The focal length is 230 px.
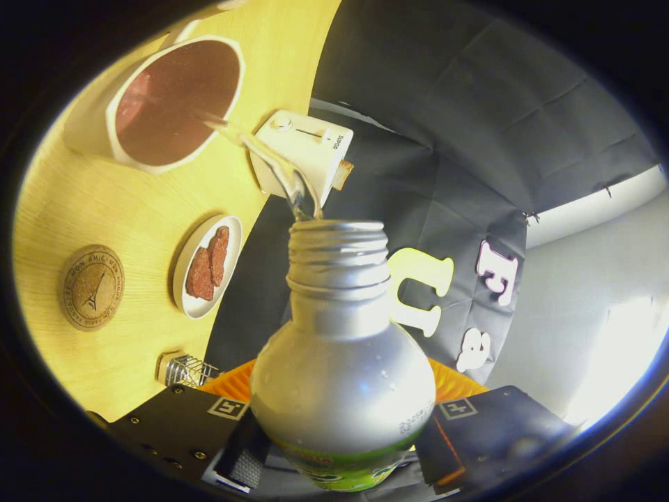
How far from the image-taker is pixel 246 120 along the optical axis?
275 mm

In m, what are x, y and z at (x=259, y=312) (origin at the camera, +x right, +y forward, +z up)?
(-0.216, 0.609, -0.198)

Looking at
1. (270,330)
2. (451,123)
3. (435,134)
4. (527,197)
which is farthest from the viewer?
(527,197)

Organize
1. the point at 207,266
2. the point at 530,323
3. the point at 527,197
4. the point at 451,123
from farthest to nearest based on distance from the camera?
the point at 530,323 > the point at 527,197 > the point at 451,123 > the point at 207,266

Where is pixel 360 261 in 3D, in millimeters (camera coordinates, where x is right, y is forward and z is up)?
(8, 67, -3)

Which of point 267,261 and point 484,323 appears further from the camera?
point 484,323

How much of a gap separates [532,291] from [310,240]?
2413 millimetres

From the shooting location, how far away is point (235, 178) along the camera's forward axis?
35.9 centimetres

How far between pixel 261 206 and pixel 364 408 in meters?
0.611

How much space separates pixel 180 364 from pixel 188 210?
27.5 cm

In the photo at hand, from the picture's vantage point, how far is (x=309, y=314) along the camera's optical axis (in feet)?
0.223

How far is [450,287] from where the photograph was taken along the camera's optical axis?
813 millimetres

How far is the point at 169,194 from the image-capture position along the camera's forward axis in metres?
0.197

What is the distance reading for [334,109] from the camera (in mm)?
797

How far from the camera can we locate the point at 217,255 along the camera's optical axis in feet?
1.147

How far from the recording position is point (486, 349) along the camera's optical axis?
845 mm

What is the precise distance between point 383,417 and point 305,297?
0.167 ft

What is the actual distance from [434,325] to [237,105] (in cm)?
92.4

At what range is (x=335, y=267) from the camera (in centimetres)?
6.6

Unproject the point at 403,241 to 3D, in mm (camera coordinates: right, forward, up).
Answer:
(241, 779, 39)

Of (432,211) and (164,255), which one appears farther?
(432,211)

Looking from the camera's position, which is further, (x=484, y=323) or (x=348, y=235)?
(x=484, y=323)

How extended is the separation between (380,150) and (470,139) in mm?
406
